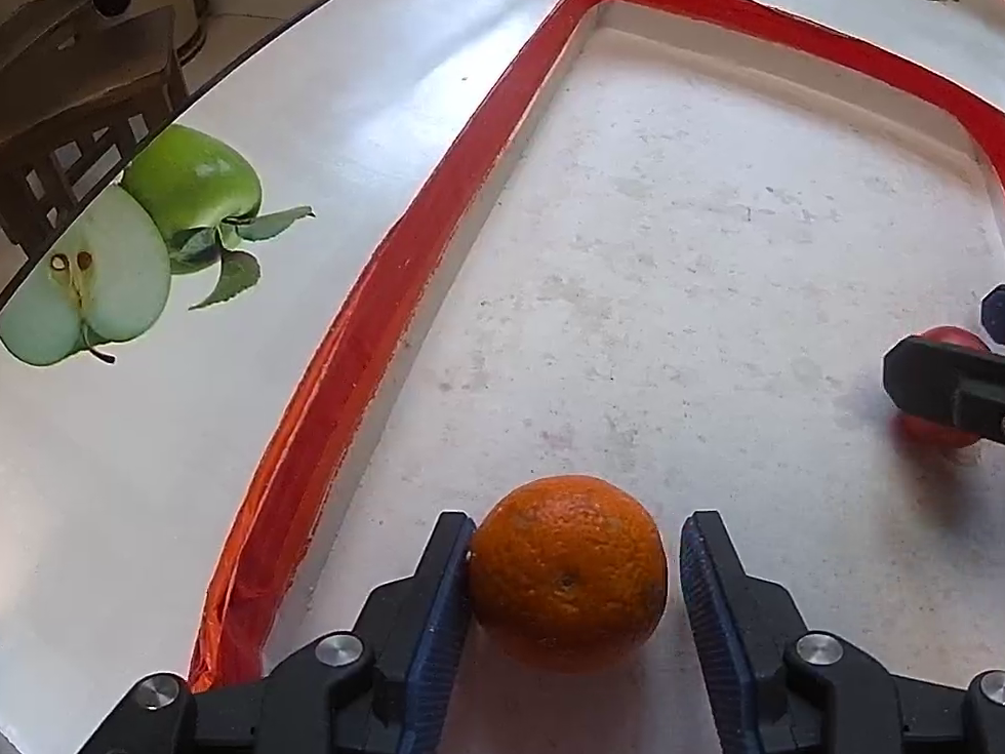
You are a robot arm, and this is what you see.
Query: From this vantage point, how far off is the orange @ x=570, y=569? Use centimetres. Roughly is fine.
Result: 10 centimetres.
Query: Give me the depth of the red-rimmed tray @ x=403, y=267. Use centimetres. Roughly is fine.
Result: 14 centimetres.
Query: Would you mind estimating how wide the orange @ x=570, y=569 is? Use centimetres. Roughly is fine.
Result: 3 centimetres.
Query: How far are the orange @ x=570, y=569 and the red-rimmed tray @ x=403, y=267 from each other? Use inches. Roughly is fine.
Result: 3 inches.
